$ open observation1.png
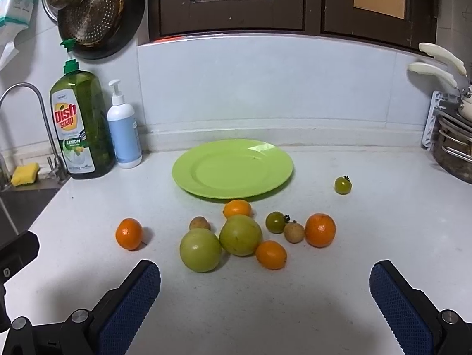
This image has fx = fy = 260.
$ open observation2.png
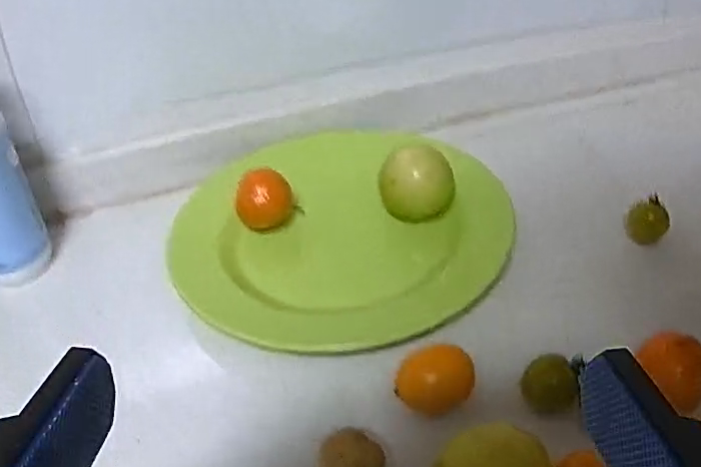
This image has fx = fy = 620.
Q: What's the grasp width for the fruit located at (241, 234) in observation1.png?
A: 48 millimetres.
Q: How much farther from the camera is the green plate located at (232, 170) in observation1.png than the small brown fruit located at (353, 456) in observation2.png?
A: 226 millimetres.
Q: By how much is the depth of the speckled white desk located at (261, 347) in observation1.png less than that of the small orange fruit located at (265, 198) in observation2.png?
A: 185 millimetres.
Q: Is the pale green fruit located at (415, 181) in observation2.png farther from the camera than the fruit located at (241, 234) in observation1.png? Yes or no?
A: Yes.
